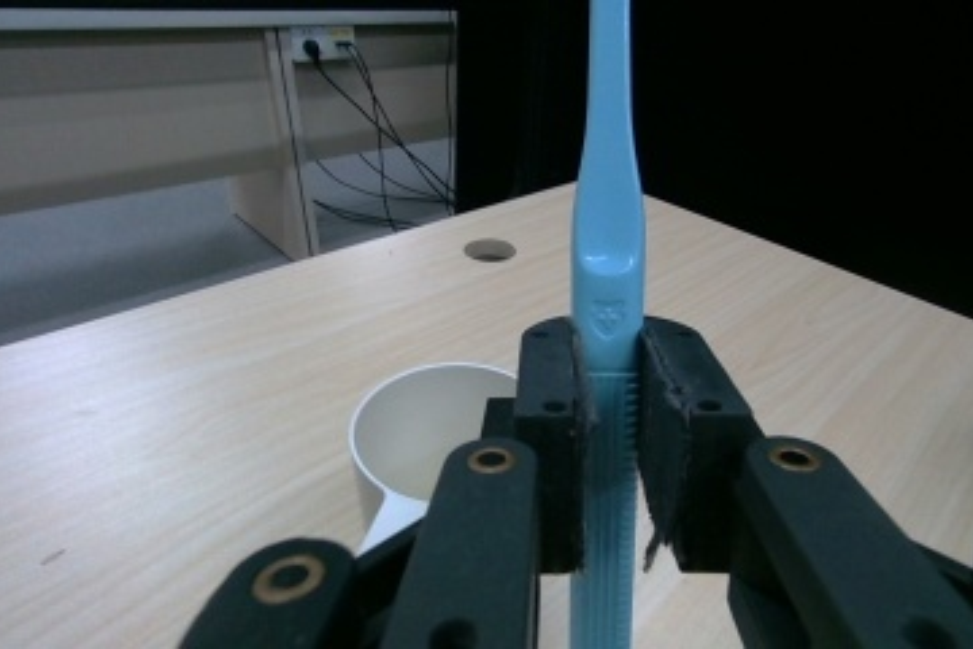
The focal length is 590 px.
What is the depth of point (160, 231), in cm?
191.7
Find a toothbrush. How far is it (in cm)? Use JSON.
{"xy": [609, 223], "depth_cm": 9.1}
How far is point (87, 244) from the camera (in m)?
1.797
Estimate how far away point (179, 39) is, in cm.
126.4
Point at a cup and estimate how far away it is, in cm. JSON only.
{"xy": [417, 415], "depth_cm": 24.5}
